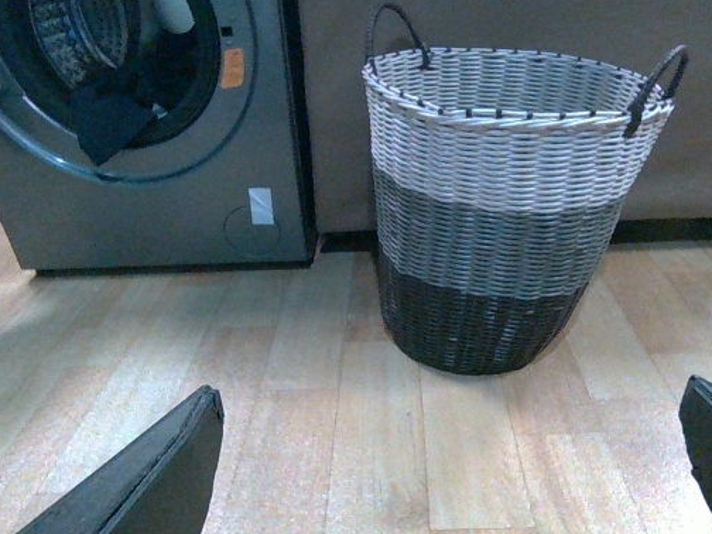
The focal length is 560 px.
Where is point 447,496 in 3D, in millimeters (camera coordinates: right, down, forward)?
(112, 280, 677)

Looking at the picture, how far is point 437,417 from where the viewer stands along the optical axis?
79.5 centimetres

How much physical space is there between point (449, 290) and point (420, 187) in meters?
0.15

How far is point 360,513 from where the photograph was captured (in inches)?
26.21

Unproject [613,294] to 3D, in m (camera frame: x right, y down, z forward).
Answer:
(0.473, 0.051, 1.002)

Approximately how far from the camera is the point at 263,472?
0.73 metres

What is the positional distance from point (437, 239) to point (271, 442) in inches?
14.06

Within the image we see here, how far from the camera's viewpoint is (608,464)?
2.291 feet

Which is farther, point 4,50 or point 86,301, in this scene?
point 86,301

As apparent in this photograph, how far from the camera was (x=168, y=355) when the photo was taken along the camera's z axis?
3.115 ft

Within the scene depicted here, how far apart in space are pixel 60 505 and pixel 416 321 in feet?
2.60

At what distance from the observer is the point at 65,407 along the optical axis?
0.86 meters

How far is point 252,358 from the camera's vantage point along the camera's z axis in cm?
93.0

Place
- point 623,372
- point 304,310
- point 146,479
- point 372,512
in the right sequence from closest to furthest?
point 146,479, point 372,512, point 623,372, point 304,310

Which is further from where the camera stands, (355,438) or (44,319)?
(44,319)

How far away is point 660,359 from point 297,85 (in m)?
0.74

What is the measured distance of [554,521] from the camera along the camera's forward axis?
63.3 centimetres

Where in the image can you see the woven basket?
(503,205)
